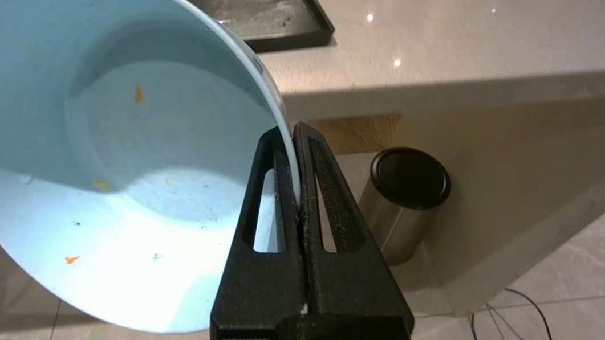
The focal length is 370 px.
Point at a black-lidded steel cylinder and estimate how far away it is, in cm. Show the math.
Location: (405, 193)
Endpoints: (366, 184), (430, 222)
Size in the image = sqrt((430 - 366)**2 + (222 - 184)**2) = 74 px
Physical size ~ 18.5 cm
Distance from the camera = focal length * physical size / size in the image = 370 * 18.5 / 74 = 92.5 cm
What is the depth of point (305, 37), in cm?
38.8
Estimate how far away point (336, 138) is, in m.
1.486
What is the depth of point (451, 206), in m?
0.987
